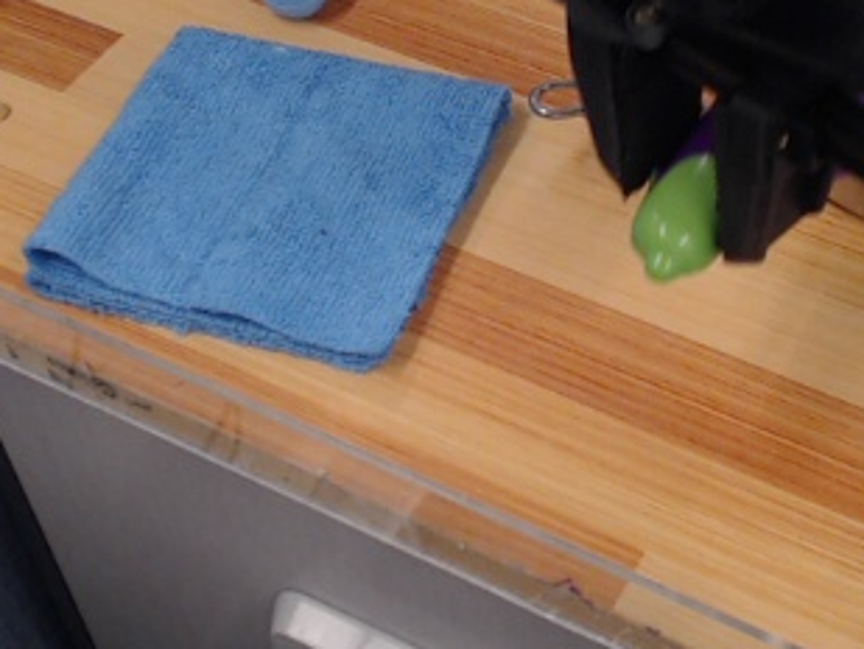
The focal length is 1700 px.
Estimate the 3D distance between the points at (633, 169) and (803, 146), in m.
0.058
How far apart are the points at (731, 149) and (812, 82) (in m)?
0.024
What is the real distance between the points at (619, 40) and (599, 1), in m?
0.009
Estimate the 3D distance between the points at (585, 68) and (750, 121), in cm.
4.9
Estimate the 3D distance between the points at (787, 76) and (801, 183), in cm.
4.2
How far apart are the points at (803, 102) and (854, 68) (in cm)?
1.8
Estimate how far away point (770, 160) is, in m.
0.333
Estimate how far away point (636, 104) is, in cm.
37.2
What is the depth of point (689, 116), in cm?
39.0
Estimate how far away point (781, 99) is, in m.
0.328
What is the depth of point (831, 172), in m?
0.362
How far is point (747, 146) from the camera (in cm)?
33.6
